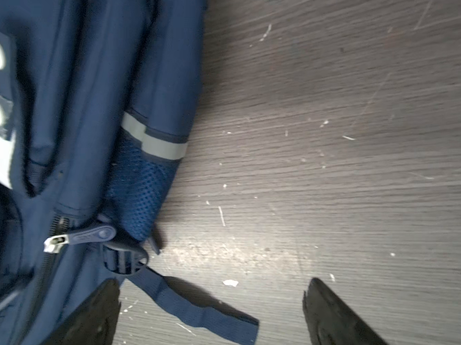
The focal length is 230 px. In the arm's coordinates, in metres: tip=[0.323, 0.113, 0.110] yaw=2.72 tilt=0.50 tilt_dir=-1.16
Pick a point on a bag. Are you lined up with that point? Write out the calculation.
Bag: pixel (51, 45)
Spot straight below the gripper: (260, 208)
Error right in the image: about -0.100 m
Error up in the image: about 0.102 m
Image right, in the arm's axes = (cos(yaw), sin(yaw)) = (cos(2.72), sin(2.72)) = (-0.912, 0.409)
Image up, in the arm's axes = (-sin(yaw), cos(yaw)) = (-0.409, -0.912)
Move = error right * image right + error up * image up = -0.100 * (-0.912, 0.409) + 0.102 * (-0.409, -0.912) = (0.049, -0.134) m
Target = tip + move = (0.323, 0.113) + (0.049, -0.134) = (0.372, -0.021) m
Distance to move = sqrt(0.049^2 + (-0.134)^2) = 0.143 m
Lined up (within 0.02 m)? 0.143 >= 0.02, so no
